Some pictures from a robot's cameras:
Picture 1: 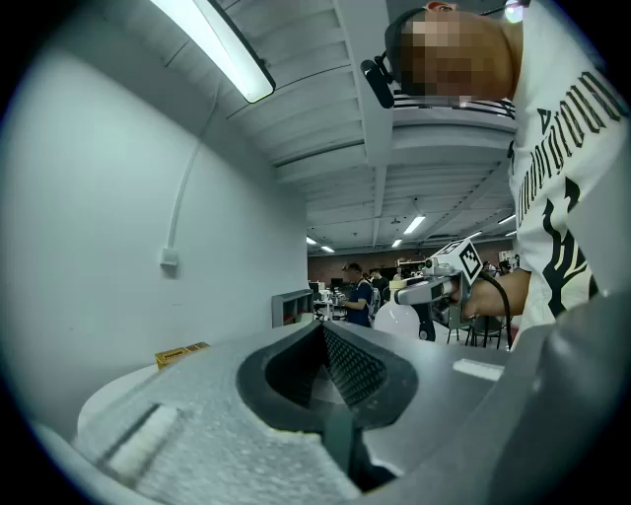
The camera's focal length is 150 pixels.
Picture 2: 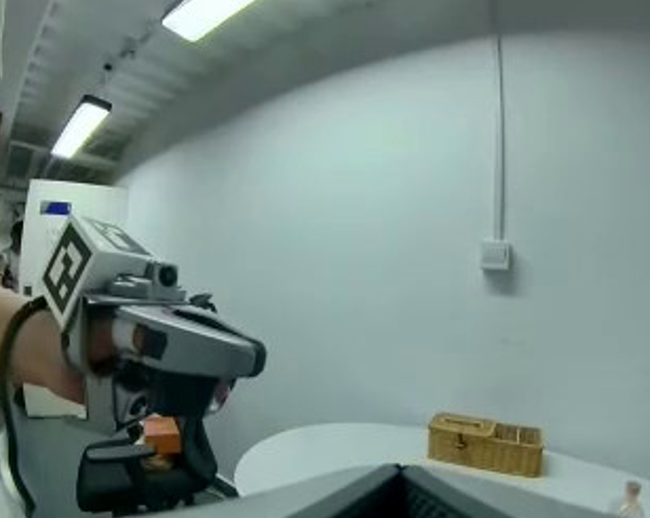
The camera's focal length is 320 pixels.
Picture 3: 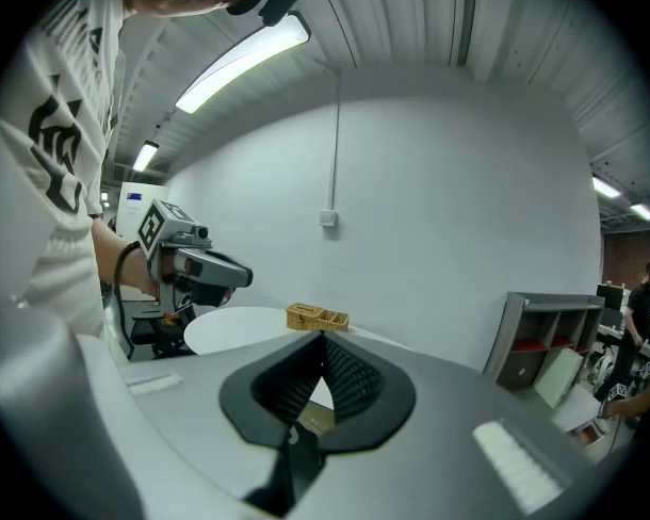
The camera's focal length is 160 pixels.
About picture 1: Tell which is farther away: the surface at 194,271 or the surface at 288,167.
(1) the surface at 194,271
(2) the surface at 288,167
(2) the surface at 288,167
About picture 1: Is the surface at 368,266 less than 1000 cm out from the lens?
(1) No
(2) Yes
(2) Yes
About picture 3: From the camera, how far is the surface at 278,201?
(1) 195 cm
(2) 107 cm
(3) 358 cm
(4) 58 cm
(2) 107 cm
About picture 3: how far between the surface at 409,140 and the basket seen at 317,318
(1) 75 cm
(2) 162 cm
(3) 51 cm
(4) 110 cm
(4) 110 cm
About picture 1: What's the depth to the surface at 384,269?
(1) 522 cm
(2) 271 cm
(1) 522 cm
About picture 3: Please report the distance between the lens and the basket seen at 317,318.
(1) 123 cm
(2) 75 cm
(2) 75 cm
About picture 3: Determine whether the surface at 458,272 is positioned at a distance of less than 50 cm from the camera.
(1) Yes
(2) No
(2) No
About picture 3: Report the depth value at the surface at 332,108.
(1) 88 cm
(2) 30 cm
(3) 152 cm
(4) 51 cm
(1) 88 cm
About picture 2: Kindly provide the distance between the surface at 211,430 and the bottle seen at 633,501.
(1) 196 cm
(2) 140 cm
(1) 196 cm
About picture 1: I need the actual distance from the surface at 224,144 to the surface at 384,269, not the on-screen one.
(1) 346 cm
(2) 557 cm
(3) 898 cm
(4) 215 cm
(2) 557 cm
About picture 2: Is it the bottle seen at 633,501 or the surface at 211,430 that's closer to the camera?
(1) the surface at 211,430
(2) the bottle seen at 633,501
(2) the bottle seen at 633,501
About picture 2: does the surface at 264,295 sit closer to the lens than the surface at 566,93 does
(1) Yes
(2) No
(2) No
